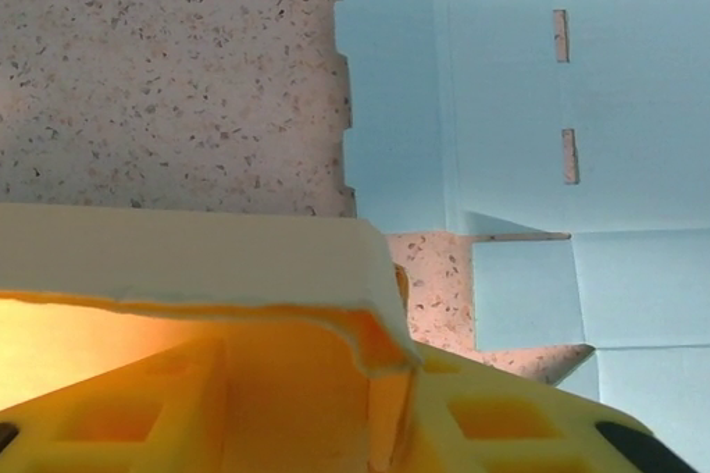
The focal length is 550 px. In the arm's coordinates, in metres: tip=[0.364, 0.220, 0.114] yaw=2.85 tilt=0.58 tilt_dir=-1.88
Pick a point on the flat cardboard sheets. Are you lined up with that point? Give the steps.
Flat cardboard sheets: at (625, 75)
Going straight down, the gripper lands at: (301, 366)
Offset right in the image ≈ 0.122 m
Offset up in the image ≈ 0.078 m
Image right, in the arm's axes = (cos(yaw), sin(yaw)) = (cos(2.85), sin(2.85)) = (-0.958, 0.287)
Image up, in the arm's axes = (-sin(yaw), cos(yaw)) = (-0.287, -0.958)
Move = offset right · image right + offset up · image up = 0.122 · (-0.958, 0.287) + 0.078 · (-0.287, -0.958) = (-0.139, -0.040) m
New position = tip + move = (0.364, 0.220) + (-0.139, -0.040) = (0.225, 0.180) m
Length of the move = √((-0.139)² + (-0.040)²) = 0.145 m
Lined up (within 0.02 m)? 0.145 ≥ 0.02, so no
